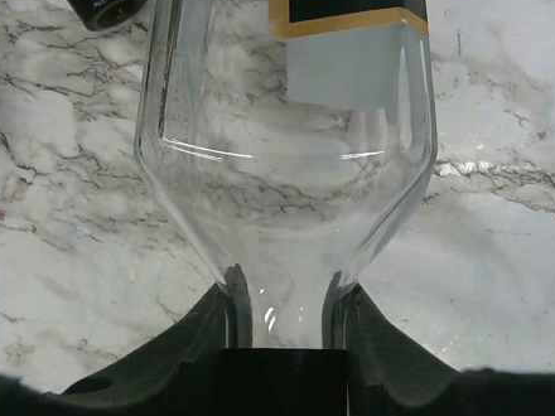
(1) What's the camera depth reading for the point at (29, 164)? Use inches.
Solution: 10
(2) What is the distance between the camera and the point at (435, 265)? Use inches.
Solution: 9
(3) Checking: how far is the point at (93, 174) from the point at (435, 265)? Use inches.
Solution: 7
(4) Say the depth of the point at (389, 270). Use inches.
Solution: 9
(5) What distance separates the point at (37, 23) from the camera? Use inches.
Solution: 10
